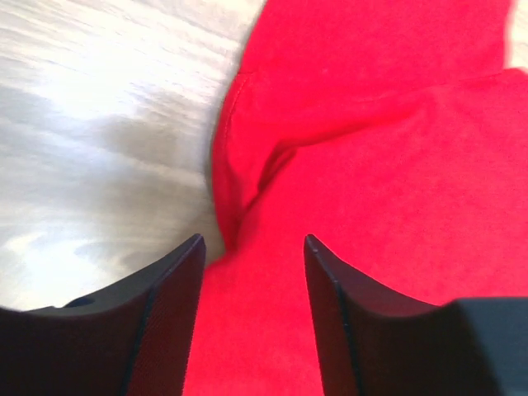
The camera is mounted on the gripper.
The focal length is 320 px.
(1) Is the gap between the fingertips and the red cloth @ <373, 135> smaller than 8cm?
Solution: no
